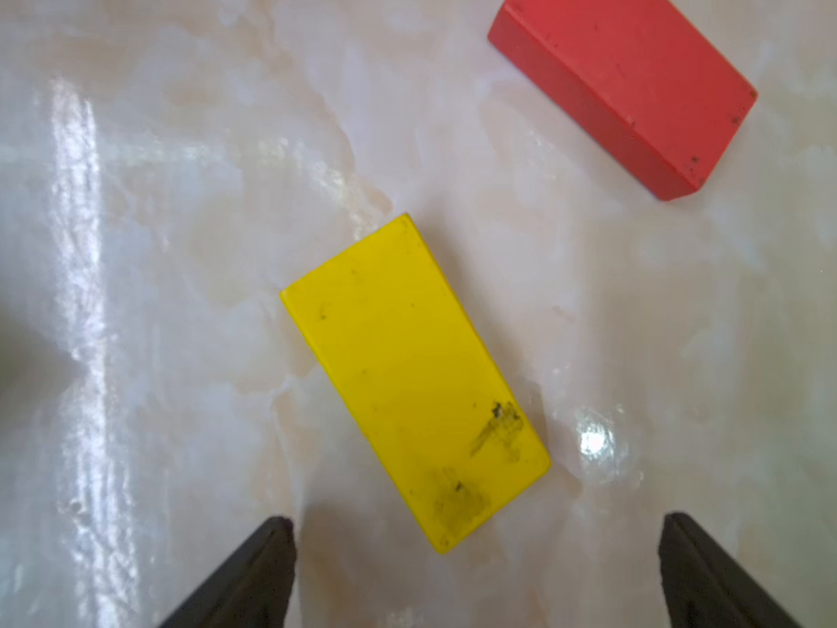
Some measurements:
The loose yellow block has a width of 2.9 cm.
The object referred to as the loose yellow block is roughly 5.8 cm long.
